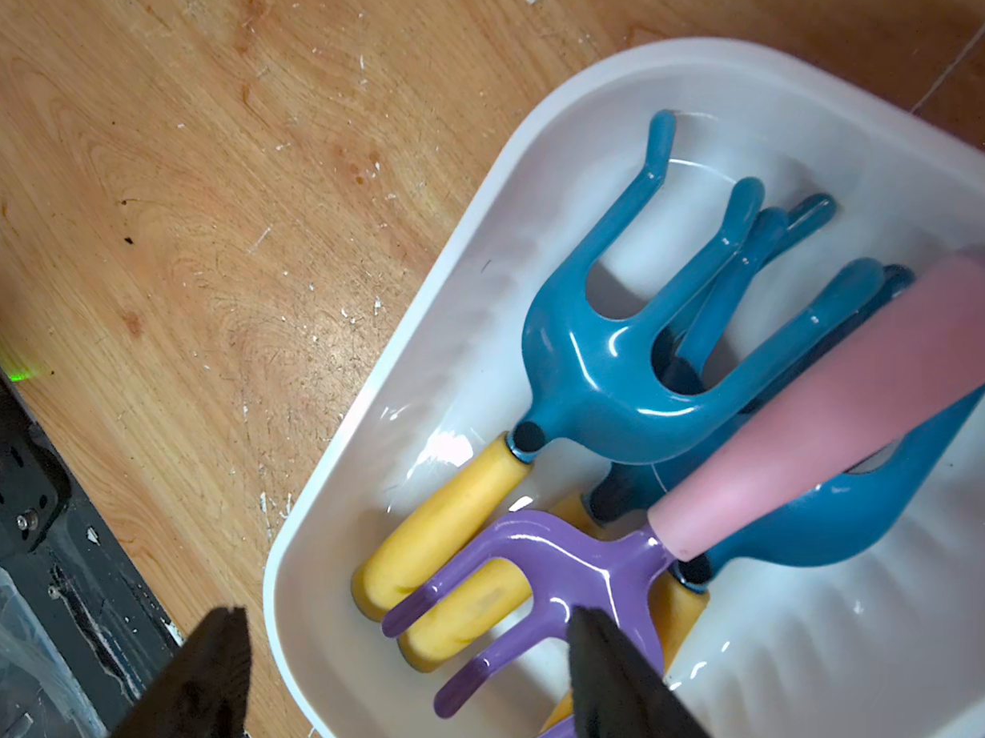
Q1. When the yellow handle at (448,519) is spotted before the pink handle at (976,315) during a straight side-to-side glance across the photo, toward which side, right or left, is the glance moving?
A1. Right.

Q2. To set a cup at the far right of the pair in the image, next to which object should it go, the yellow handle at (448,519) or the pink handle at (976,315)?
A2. The pink handle.

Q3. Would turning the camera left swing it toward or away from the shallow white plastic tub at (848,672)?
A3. Away from.

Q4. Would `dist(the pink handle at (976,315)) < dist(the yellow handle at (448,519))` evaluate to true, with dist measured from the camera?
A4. Yes.

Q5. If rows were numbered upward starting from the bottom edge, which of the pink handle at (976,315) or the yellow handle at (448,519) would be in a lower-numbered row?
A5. The yellow handle.

